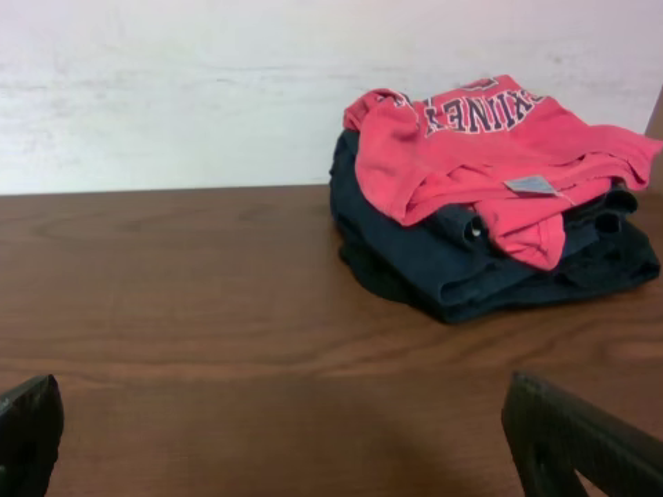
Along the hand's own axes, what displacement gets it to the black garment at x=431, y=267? Measured from the fingertips in the gripper's frame, the black garment at x=431, y=267 lies 0.117 m to the right, 0.088 m down and 0.238 m forward.
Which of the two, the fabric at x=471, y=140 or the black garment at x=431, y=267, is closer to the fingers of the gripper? Measured against the fabric at x=471, y=140 and the black garment at x=431, y=267, the gripper tips sit closer to the black garment.
